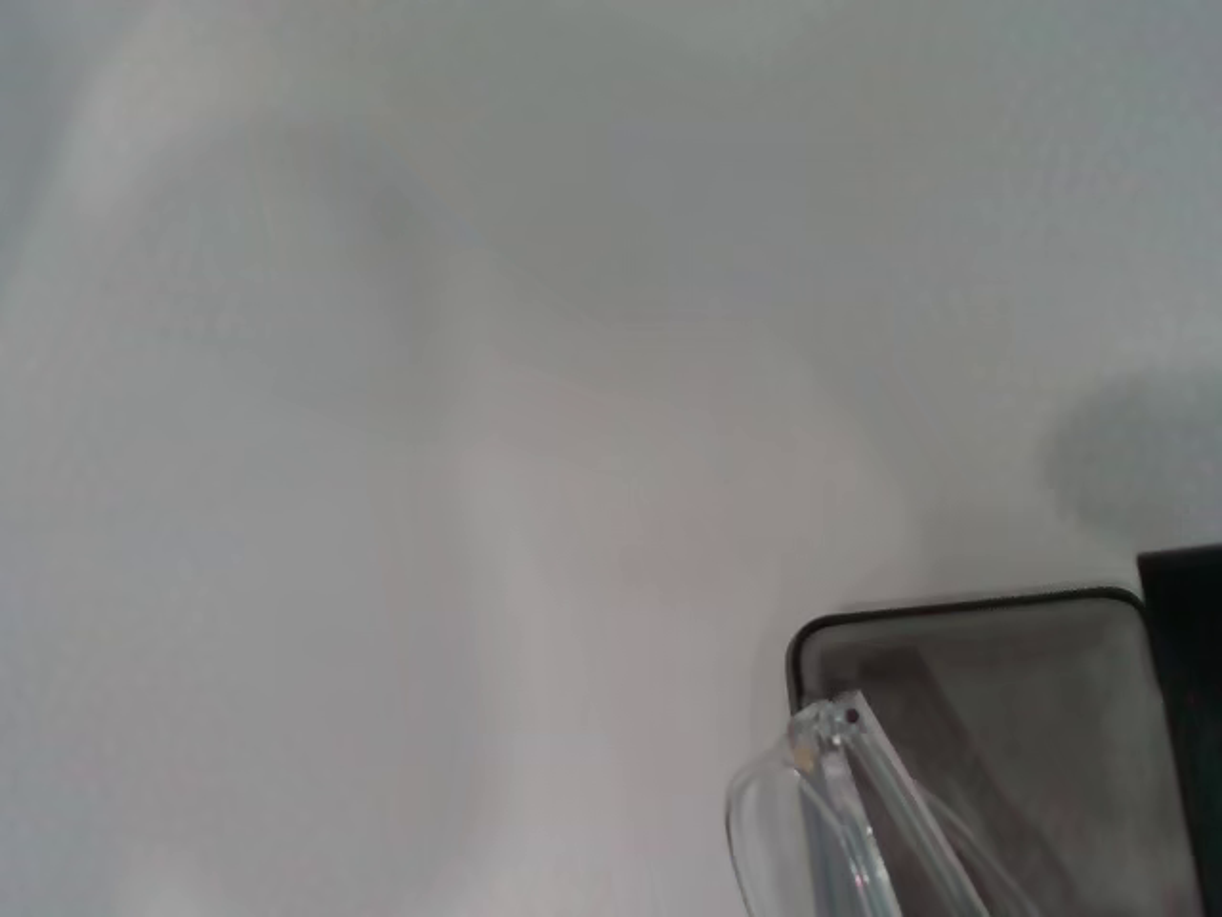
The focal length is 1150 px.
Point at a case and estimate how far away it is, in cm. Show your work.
Location: (993, 660)
Edge pixels: (974, 600), (1003, 871)
Span in the image = sqrt((1003 - 974)^2 + (871 - 600)^2) = 273 px
True span: about 5.3 cm
Distance = focal length * true span / span in the image = 1150 * 5.3 / 273 = 22.3 cm
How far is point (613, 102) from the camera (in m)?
0.276
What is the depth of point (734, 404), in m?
0.258
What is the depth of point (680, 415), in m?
0.259
